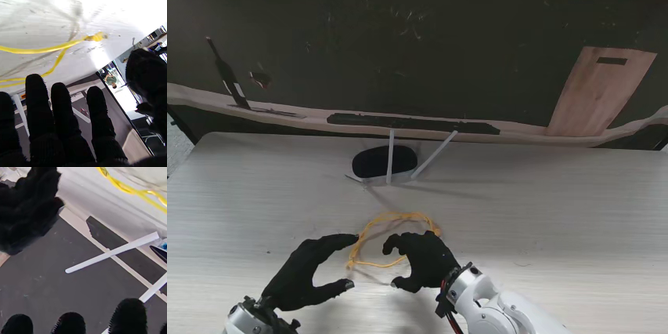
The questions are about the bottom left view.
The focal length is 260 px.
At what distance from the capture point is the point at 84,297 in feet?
2.444

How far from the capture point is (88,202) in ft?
2.139

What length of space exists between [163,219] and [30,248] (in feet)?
1.826

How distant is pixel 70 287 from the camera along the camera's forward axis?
30.54 inches

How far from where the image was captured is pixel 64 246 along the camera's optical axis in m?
0.847

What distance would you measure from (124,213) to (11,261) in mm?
514

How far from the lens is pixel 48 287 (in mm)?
806

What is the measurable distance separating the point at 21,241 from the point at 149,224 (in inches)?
13.14

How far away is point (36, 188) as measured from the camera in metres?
0.208

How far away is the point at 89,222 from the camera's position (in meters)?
0.828

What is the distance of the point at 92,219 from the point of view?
827 millimetres

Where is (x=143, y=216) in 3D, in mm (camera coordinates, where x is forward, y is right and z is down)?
(484, 98, -57)

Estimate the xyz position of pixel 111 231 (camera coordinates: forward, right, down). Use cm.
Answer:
(78.2, 7.5, -5.1)

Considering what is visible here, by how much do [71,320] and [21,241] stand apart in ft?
0.337

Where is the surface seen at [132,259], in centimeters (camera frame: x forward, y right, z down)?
(73.3, 12.4, 2.5)

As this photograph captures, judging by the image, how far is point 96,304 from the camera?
2.373 feet

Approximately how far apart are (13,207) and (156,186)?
0.199m
